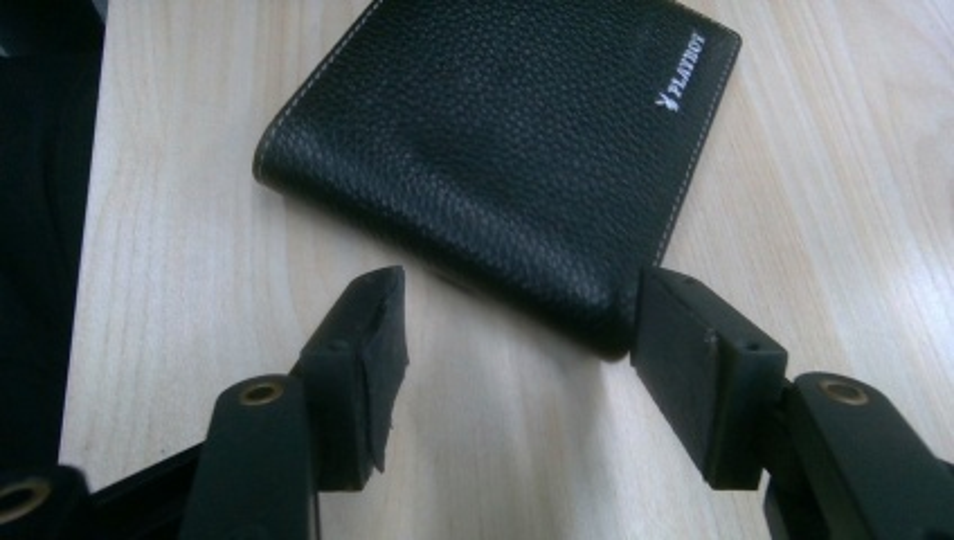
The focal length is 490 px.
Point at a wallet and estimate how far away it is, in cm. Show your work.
Pixel: (491, 127)
Edge pixels: (348, 31), (680, 199)
Size in pixels = √((680 − 348)² + (199 − 31)²) = 372 px
Actual size ≈ 9.8 cm
Depth = focal length × actual size / size in pixels = 490 × 9.8 / 372 = 12.9 cm
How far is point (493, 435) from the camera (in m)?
0.114
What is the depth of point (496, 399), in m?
0.116
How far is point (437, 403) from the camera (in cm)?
11.5
